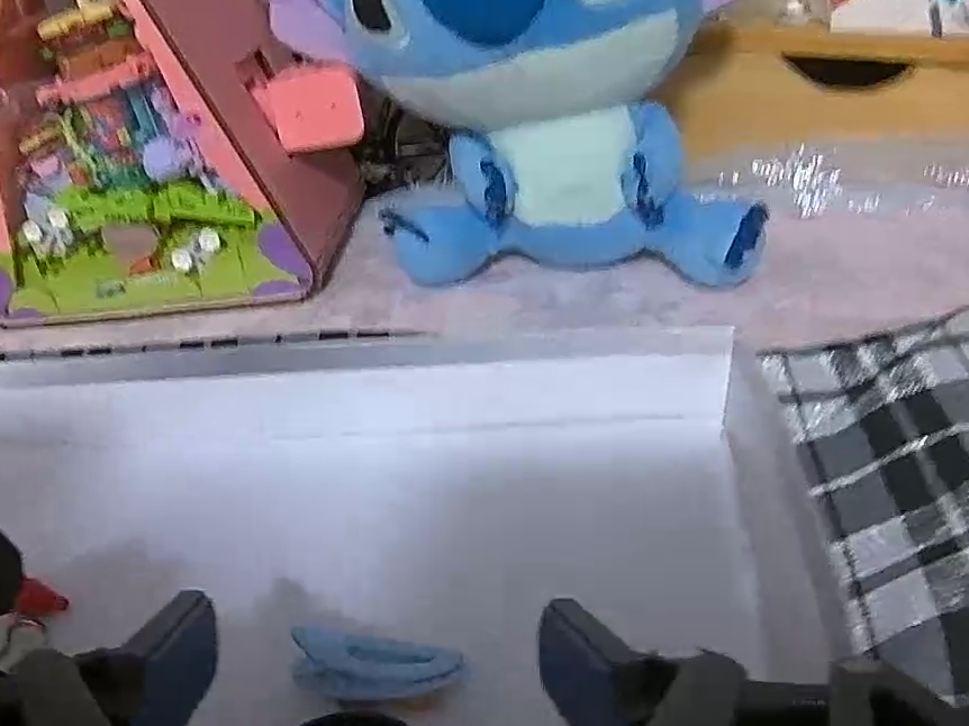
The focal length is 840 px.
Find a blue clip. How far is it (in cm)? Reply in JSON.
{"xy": [342, 668], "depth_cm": 18.1}
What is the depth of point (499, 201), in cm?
32.9
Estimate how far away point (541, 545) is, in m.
0.211
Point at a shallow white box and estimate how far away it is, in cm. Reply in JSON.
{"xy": [417, 490], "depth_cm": 23.4}
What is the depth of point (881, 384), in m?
0.234
